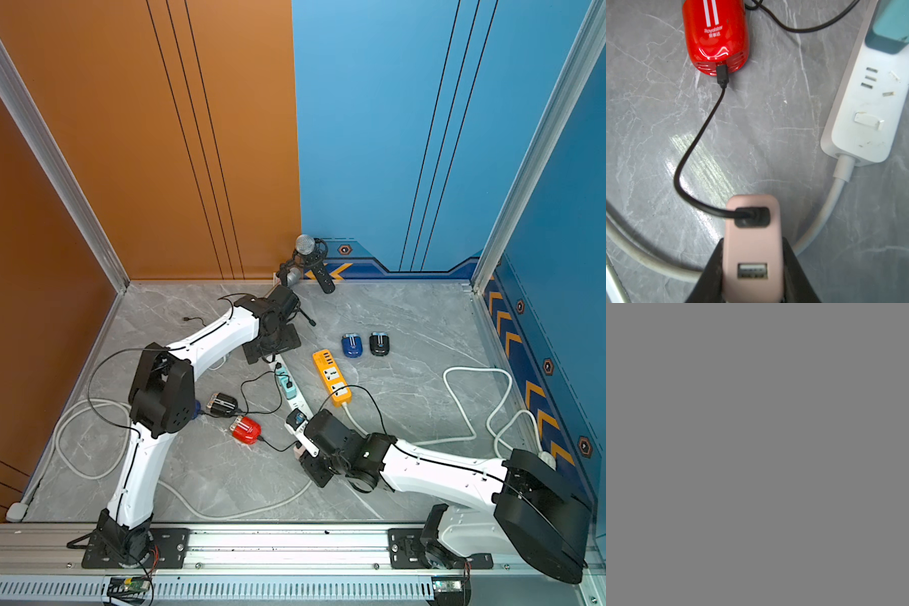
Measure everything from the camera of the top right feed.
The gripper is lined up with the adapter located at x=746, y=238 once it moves 0.003 metres to the left and 0.022 metres up.
